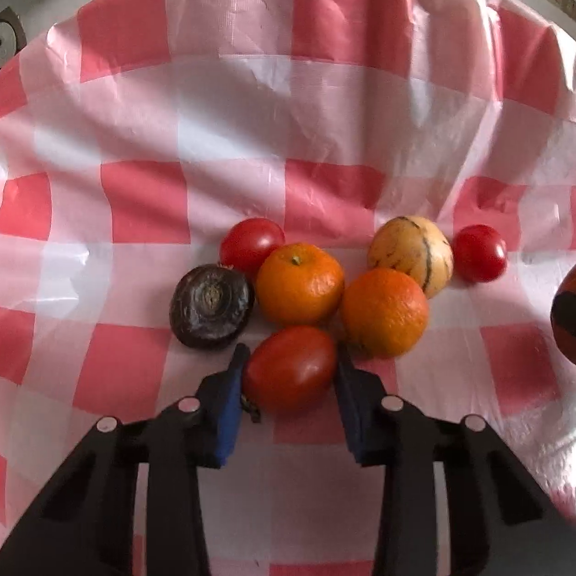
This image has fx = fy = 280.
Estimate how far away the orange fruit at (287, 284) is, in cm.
12.4
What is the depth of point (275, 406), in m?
0.10
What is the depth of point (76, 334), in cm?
13.6
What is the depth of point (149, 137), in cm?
12.0
